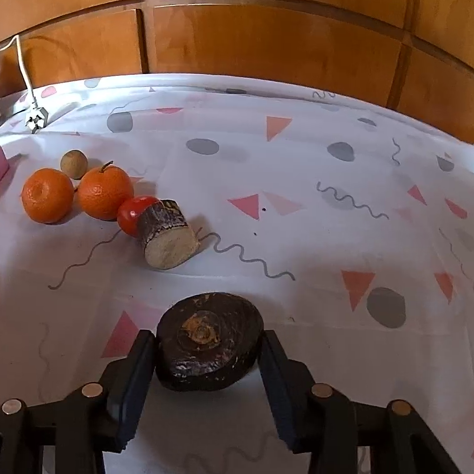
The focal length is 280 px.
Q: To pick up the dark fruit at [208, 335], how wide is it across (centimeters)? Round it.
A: 4 cm
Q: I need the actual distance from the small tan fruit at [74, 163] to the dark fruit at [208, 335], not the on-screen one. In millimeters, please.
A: 188 mm
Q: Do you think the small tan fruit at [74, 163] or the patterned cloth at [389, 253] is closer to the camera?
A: the patterned cloth
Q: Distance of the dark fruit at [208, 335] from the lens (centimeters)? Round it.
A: 11 cm
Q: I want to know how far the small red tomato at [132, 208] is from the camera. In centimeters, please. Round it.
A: 17 cm
